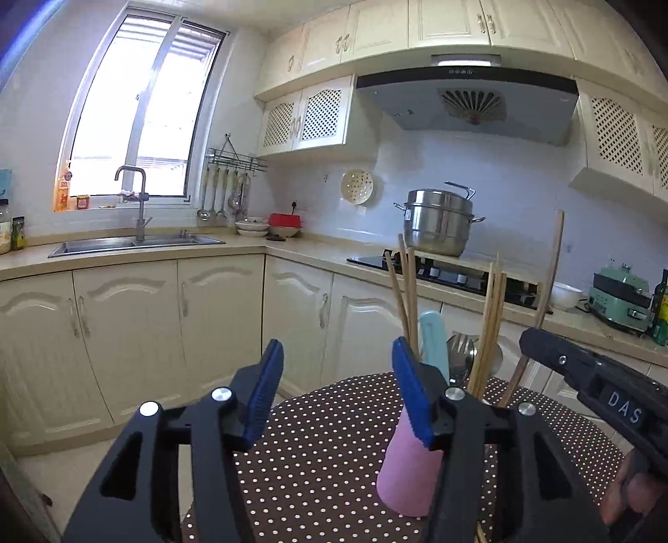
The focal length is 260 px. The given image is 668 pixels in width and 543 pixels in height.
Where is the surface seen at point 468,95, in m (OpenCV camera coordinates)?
(0.537, -0.747, 0.737)

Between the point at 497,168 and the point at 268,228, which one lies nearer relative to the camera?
the point at 497,168

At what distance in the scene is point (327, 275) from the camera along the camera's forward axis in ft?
3.080

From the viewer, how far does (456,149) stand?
42.50 inches

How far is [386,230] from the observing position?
138.4 cm

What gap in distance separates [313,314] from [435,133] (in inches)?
43.54

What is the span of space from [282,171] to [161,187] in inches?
33.99

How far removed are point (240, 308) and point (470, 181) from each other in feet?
4.085

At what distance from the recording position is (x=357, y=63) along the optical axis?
0.915 m

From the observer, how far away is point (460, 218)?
86.9 centimetres

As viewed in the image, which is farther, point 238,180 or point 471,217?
point 238,180

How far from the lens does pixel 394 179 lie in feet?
4.310

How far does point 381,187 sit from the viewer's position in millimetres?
1369

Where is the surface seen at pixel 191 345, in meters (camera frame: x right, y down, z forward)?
(-0.595, 0.273, 0.908)

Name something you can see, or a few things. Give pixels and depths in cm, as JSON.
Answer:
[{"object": "pink cup", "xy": [407, 472], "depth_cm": 15.2}, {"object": "light blue handle", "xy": [434, 347], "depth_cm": 20.2}]

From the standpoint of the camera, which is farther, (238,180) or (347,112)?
(238,180)

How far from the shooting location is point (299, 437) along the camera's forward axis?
24.9 cm

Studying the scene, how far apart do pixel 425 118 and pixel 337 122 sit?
0.440m
